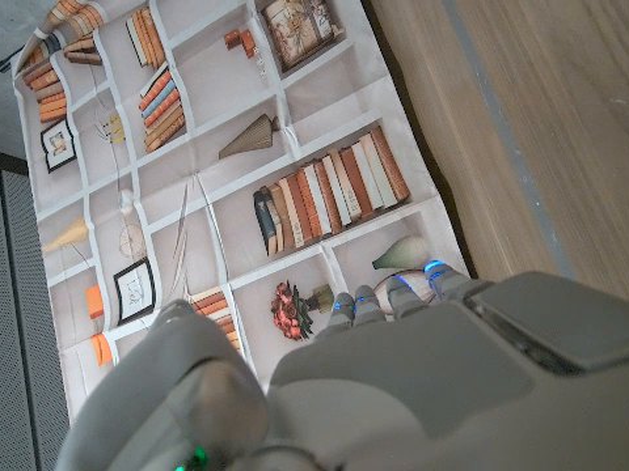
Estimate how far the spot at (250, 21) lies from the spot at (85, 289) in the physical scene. approx 631 millimetres
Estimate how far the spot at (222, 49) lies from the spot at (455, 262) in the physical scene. approx 584 millimetres
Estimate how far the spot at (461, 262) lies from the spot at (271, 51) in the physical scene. approx 501 millimetres
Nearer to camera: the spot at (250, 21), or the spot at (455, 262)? That would be the spot at (455, 262).
